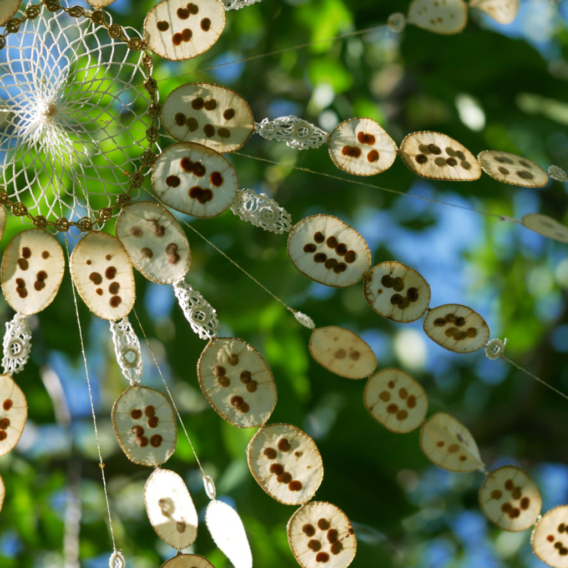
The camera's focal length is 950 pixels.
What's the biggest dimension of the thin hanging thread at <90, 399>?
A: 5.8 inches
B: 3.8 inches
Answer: A: 5.8 inches
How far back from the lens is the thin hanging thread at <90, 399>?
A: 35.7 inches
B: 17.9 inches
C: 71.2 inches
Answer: B: 17.9 inches
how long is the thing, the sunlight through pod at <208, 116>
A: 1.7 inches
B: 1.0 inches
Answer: A: 1.7 inches
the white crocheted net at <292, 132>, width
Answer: 0.6 inches
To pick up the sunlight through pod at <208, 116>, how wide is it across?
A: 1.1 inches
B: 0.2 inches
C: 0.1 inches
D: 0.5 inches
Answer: A: 1.1 inches
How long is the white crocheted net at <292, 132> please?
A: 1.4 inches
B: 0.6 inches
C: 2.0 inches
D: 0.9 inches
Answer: A: 1.4 inches
